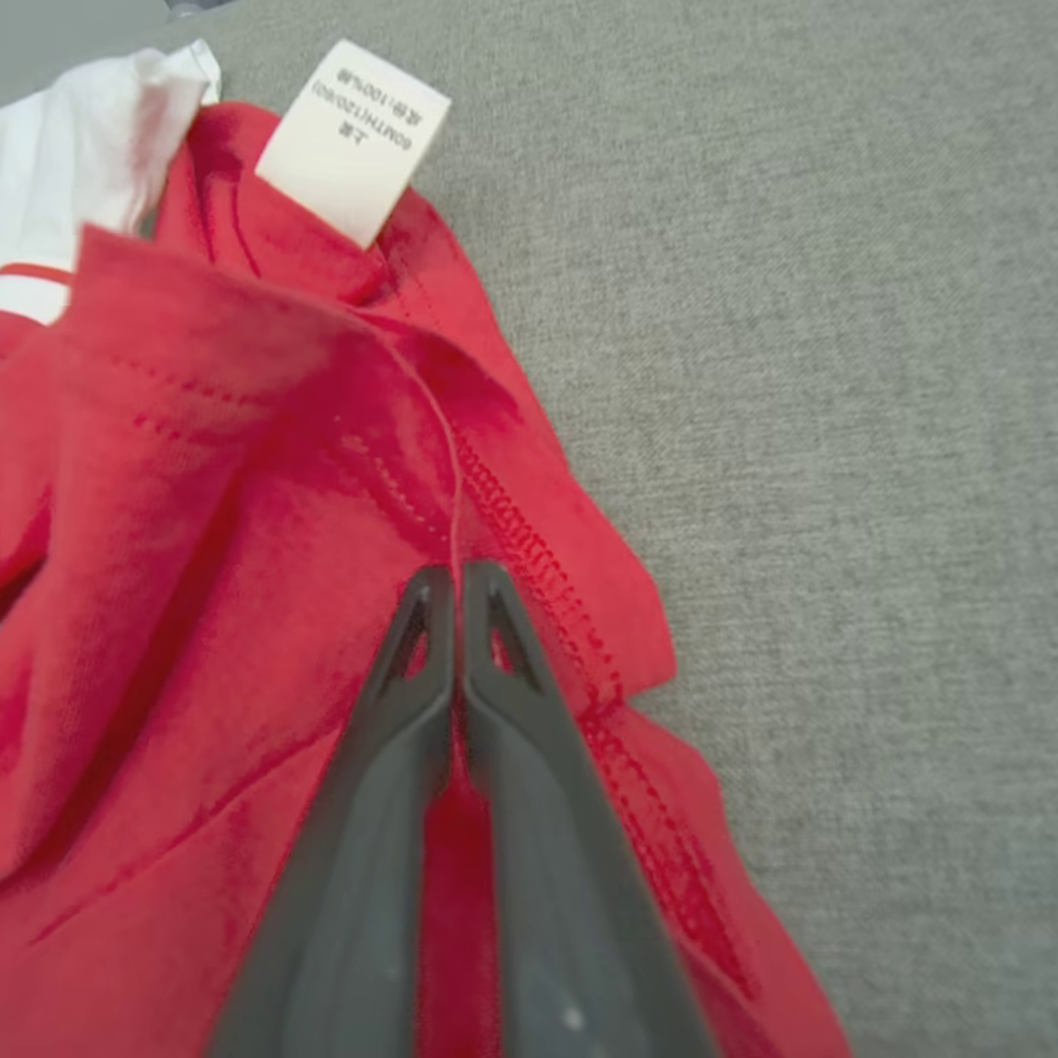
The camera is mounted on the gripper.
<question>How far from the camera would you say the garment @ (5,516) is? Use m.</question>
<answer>0.126 m</answer>
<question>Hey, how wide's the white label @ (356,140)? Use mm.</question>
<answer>27 mm</answer>
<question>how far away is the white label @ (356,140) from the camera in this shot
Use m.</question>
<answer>0.139 m</answer>
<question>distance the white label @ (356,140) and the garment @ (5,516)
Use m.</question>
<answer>0.096 m</answer>
